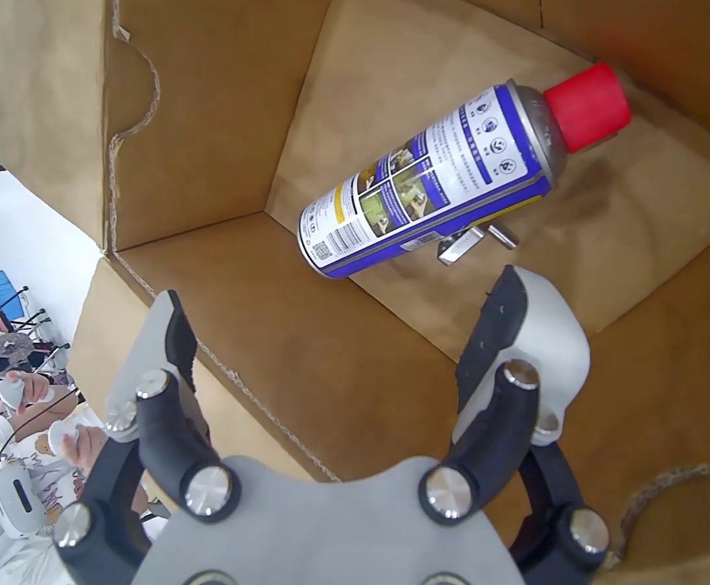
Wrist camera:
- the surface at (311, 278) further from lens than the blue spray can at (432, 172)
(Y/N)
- Y
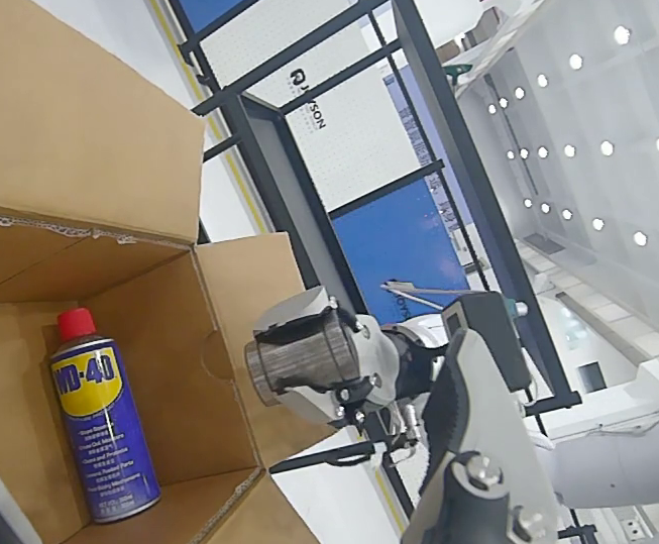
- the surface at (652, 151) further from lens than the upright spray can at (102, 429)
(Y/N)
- Y
